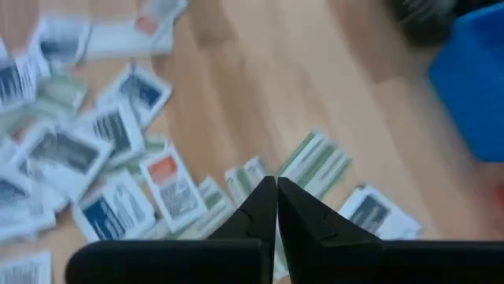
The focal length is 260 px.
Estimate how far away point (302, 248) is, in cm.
7.0
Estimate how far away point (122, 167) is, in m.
0.206
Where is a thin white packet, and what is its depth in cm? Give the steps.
Pixel: (113, 215)
Edge pixels: (86, 237), (143, 192)
Span in pixels = √((143 − 86)² + (237 − 192)²) = 73 px
Real span ≈ 5.3 cm
Distance from the camera = focal length × real span ÷ span in pixels = 260 × 5.3 ÷ 73 = 18.9 cm
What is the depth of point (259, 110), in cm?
22.0
